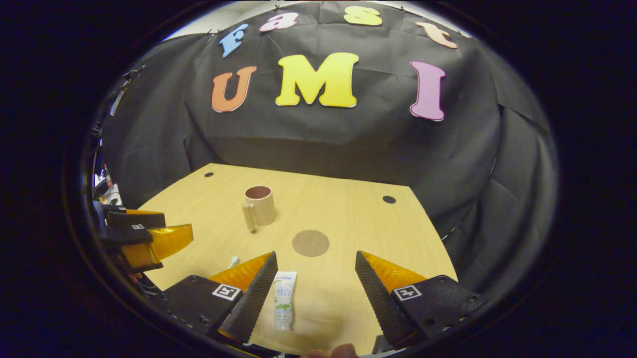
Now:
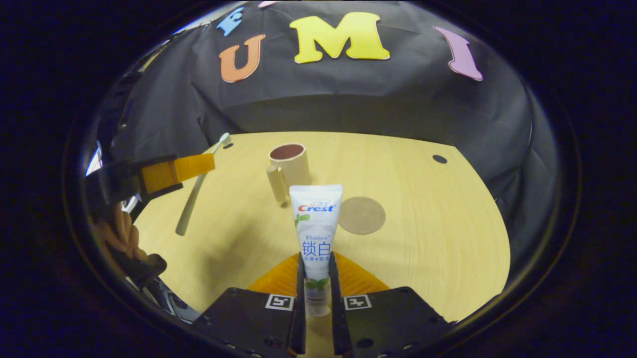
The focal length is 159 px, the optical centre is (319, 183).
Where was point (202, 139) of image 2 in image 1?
[185, 163]
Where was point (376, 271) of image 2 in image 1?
[316, 283]
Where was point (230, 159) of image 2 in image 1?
[210, 187]
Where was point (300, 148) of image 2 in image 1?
[269, 190]
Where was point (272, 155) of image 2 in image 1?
[247, 194]
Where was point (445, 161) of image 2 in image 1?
[393, 201]
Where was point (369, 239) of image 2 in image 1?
[314, 261]
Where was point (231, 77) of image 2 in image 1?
[219, 107]
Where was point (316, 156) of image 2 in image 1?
[282, 196]
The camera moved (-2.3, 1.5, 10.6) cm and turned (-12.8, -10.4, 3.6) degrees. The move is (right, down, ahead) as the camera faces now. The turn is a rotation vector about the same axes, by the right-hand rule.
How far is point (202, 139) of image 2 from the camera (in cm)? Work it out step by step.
Same point in image 1: (185, 163)
Lens distortion: too large to triangulate
Depth ≈ 81.6 cm
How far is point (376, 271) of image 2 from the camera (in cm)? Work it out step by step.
Same point in image 1: (316, 283)
Lens distortion: too large to triangulate
Depth ≈ 19.2 cm
